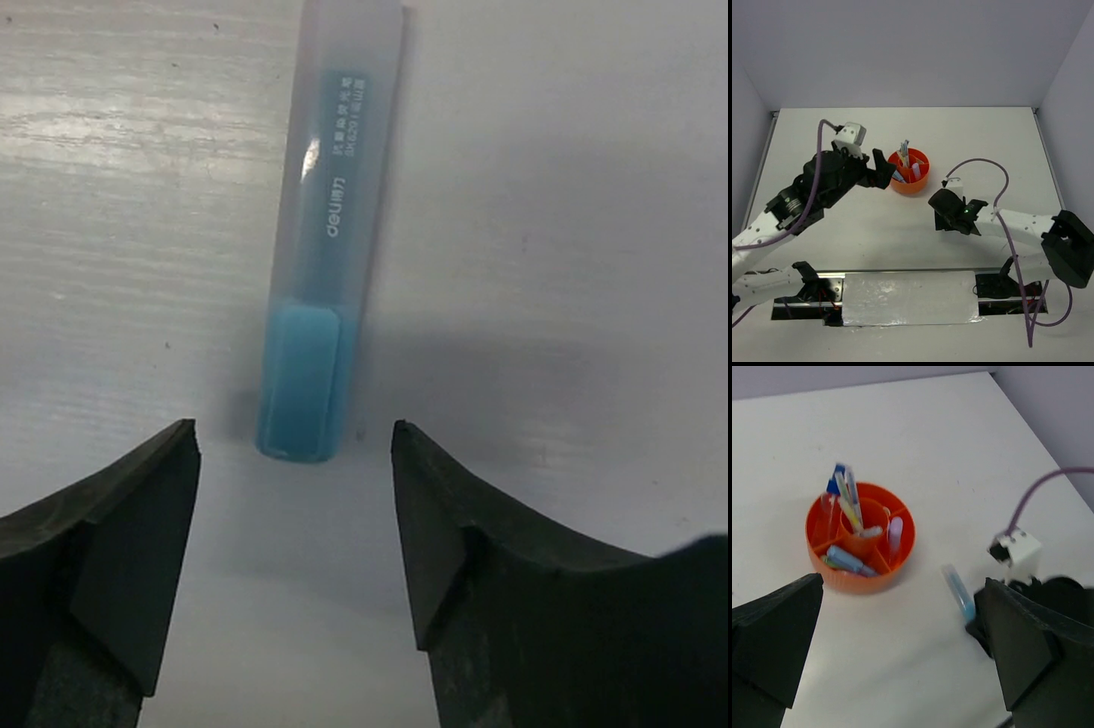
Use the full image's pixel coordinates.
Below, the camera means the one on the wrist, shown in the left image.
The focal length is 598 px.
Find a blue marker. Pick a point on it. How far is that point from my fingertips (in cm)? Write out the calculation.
Where the fingertips would meet: at (292, 436), depth ≈ 14.9 cm
Blue marker: at (326, 245), depth ≈ 14.6 cm
Forward = object depth - fingertip depth = 14.6 - 14.9 = -0.3 cm
Right of the fingertips ≈ 0.8 cm
Down from the fingertips ≈ -4.7 cm
Total distance = √(forward² + right² + down²) = √((-0.3)² + 0.8² + (-4.7)²) = 4.8 cm
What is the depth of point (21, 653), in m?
0.063
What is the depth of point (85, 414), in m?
0.172
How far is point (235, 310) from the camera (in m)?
0.162
